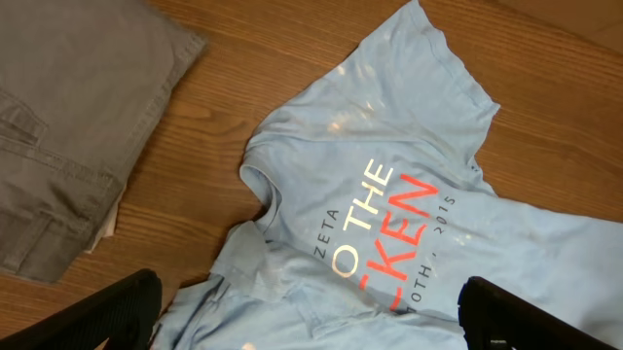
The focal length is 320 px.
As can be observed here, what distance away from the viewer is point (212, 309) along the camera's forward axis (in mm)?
341

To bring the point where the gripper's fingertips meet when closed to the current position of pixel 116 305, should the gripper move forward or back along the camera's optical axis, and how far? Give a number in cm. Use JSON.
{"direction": "back", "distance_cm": 2.1}

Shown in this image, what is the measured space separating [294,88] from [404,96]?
137 mm

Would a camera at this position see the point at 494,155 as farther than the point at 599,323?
No

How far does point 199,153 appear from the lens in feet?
1.13

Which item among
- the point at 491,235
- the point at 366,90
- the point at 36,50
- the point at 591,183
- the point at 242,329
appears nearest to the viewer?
the point at 36,50

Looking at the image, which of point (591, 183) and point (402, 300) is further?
point (591, 183)

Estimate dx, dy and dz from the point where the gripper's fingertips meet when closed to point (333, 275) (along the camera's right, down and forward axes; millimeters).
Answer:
(25, 82, 272)

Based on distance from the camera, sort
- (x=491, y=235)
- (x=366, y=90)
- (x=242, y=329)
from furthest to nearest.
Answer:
(x=491, y=235)
(x=366, y=90)
(x=242, y=329)

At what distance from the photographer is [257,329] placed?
0.35 m

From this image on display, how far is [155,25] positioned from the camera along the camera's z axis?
27.7 centimetres

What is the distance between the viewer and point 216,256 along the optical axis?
350 mm

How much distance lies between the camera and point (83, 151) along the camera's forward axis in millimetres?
260

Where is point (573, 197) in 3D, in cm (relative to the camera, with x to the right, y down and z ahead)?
(37.5, 3.1, 44.9)

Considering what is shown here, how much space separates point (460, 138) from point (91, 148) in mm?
404

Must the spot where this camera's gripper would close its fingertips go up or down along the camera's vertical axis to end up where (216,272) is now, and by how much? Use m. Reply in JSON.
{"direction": "down", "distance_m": 0.072}

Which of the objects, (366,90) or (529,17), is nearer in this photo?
(366,90)

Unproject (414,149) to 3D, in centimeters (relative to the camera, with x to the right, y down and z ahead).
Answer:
(12.6, -3.3, 39.3)

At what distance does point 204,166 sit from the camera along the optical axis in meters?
0.35

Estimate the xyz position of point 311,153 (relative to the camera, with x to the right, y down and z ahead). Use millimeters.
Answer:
(-2, -27, 369)

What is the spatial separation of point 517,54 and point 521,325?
18.45 inches

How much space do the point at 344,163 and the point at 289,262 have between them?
0.13 meters

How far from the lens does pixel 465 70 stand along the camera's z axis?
0.41 meters

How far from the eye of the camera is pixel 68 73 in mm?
261

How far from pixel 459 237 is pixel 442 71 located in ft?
0.71

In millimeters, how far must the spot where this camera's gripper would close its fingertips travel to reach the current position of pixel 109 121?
253

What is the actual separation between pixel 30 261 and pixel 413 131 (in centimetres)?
39.1
